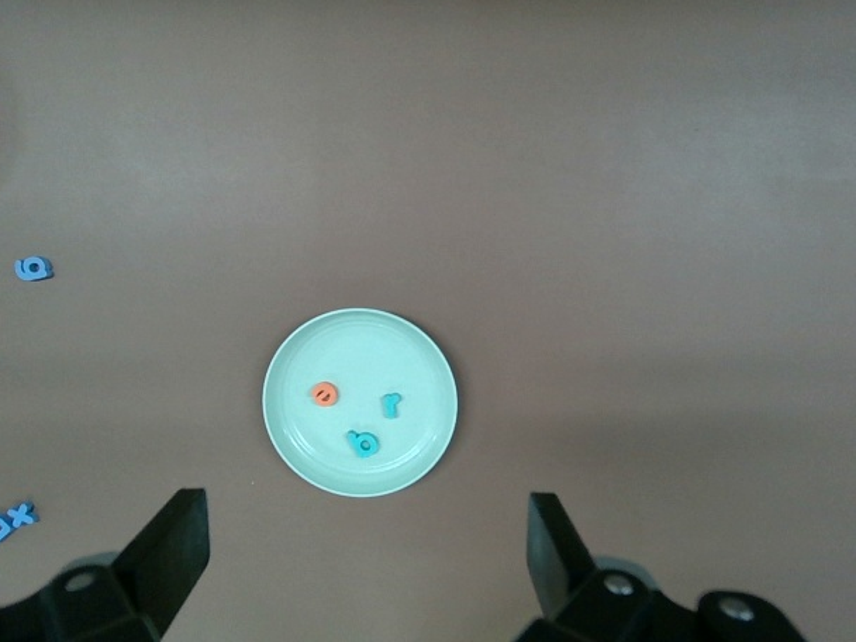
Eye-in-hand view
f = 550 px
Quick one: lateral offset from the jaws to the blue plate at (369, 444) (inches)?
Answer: 1.1 in to the left, approximately.
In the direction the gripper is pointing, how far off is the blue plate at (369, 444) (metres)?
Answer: 0.396 m or so.
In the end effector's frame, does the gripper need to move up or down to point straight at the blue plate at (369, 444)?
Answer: The gripper should go down.
